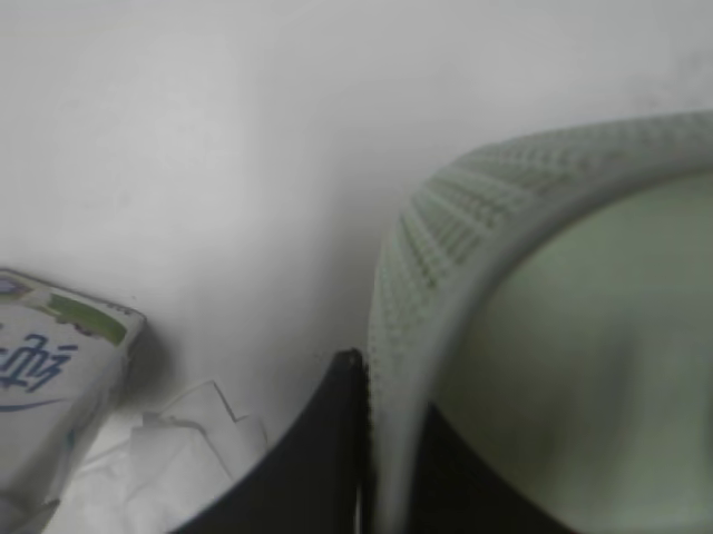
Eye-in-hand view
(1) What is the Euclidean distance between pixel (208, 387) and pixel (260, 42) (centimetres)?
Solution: ~12.5 cm.
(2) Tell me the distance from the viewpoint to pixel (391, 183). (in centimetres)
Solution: ~19.6 cm.
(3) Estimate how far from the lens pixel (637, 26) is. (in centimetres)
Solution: ~19.4 cm.
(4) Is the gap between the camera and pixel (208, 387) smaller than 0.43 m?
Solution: Yes.
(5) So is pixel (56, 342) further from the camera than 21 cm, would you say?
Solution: No.
